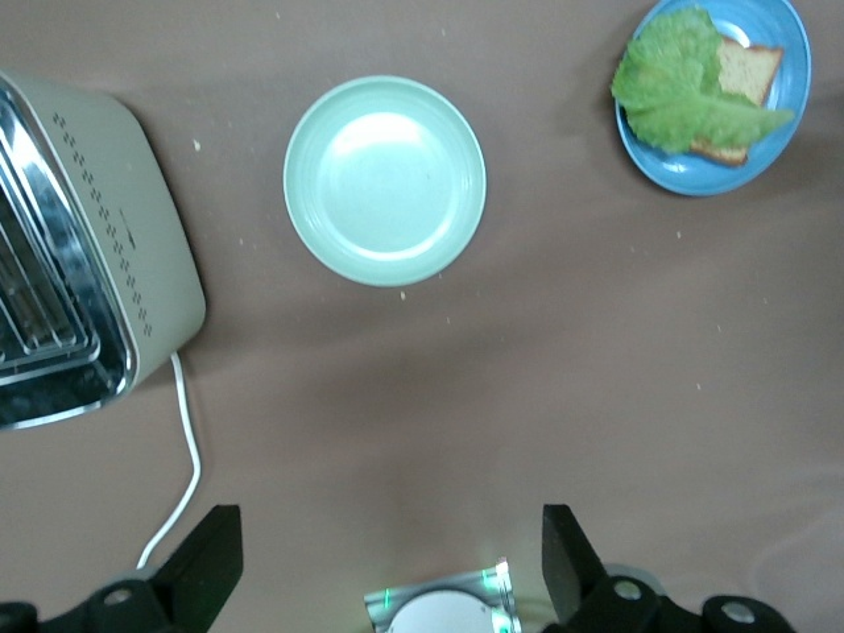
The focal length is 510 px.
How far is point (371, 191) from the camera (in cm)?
52.3
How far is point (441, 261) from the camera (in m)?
0.537
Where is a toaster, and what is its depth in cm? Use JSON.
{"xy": [100, 290], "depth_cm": 36.0}
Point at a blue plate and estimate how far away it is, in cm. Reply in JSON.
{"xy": [769, 23], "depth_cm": 50.1}
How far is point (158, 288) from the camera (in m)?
0.433
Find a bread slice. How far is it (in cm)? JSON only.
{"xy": [748, 69], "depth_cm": 50.0}
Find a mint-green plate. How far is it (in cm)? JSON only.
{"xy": [385, 174], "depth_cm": 51.8}
